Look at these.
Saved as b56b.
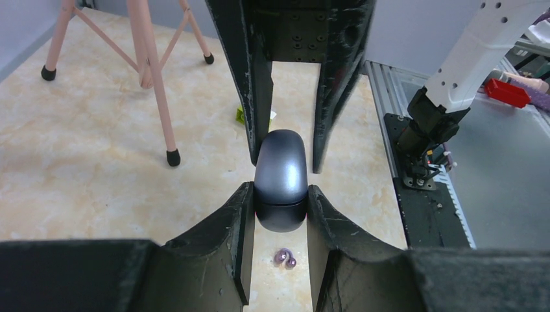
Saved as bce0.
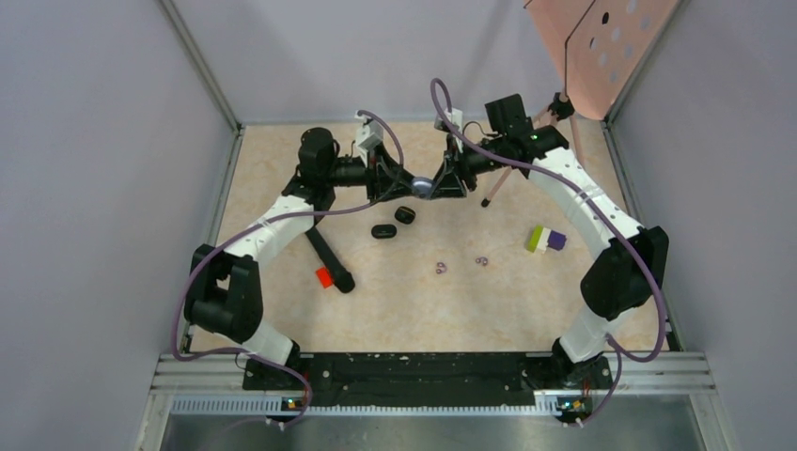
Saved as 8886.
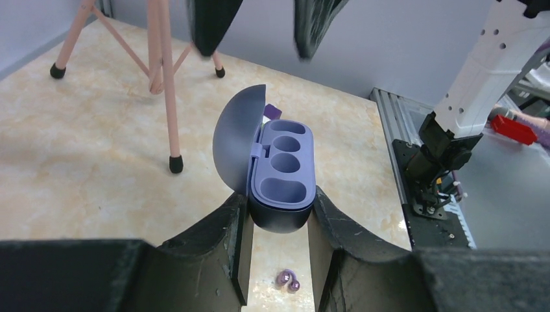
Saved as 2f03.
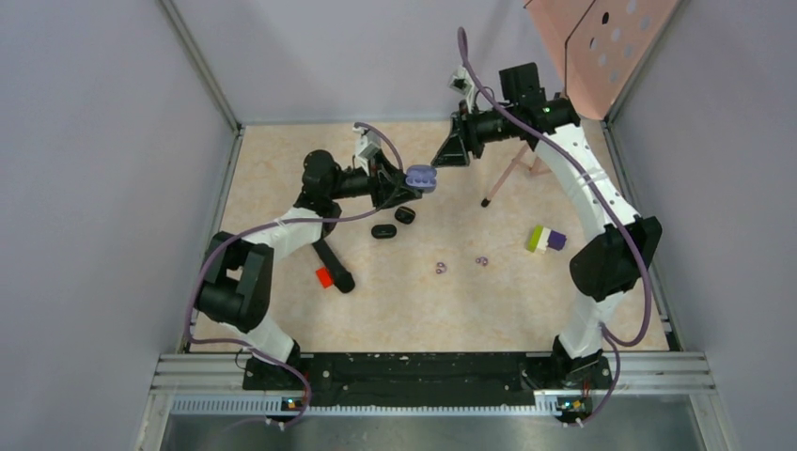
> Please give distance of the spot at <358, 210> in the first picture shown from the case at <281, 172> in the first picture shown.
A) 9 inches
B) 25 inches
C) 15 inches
C) 15 inches
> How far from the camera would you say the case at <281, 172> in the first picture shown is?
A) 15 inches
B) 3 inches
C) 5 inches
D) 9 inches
C) 5 inches
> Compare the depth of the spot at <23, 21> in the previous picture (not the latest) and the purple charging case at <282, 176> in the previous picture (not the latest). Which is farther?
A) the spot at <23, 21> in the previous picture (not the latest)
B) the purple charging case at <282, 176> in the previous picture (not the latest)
A) the spot at <23, 21> in the previous picture (not the latest)
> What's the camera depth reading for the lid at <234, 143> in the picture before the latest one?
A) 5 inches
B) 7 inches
A) 5 inches
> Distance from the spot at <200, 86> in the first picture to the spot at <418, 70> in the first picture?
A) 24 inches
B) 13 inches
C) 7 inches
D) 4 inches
A) 24 inches
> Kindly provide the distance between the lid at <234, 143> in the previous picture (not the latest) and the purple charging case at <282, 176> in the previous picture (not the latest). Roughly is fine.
1 inch
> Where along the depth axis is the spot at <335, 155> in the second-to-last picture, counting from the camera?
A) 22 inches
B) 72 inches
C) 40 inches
A) 22 inches
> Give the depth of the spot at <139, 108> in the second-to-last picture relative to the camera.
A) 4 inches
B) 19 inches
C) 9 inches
B) 19 inches
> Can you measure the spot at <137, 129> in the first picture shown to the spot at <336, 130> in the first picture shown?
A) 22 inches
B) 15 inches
B) 15 inches
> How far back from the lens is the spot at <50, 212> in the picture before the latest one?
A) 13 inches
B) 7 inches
A) 13 inches
